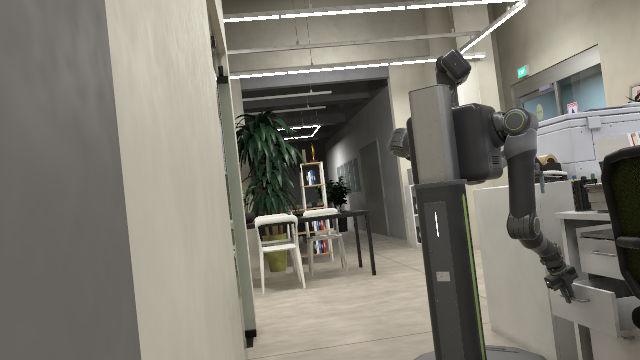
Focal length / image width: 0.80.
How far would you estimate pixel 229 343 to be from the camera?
52.06 inches

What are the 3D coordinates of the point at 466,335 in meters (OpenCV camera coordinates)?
(0.475, 0.504, 1.673)

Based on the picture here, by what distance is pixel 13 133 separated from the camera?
0.241 metres

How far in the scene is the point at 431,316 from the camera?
1.753 meters

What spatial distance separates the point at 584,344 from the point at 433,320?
0.920 m

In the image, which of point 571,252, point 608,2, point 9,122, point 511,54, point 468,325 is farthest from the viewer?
point 511,54

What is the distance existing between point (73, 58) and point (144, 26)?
313 mm

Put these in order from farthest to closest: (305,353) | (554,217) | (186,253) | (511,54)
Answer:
(511,54), (305,353), (554,217), (186,253)

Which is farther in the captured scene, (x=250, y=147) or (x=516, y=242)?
(x=250, y=147)

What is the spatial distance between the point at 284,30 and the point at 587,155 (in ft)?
18.595

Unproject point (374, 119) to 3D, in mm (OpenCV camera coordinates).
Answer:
(1132, -1257, 10719)

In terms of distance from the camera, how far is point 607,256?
6.651 feet

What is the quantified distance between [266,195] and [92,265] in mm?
6648

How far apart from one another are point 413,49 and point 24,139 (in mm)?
7973

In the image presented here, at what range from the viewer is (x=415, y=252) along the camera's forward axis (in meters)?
7.397

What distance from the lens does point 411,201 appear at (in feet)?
25.649

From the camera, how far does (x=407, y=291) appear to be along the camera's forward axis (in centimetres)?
463.0

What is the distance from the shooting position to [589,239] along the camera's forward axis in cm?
212.7

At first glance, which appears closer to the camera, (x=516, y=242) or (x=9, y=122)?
(x=9, y=122)

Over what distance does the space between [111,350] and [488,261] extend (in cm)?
296.5

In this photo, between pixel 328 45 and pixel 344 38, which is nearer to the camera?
pixel 328 45

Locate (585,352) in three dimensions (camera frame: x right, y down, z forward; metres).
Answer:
(1.140, 0.741, 2.217)

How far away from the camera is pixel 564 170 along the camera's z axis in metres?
2.775
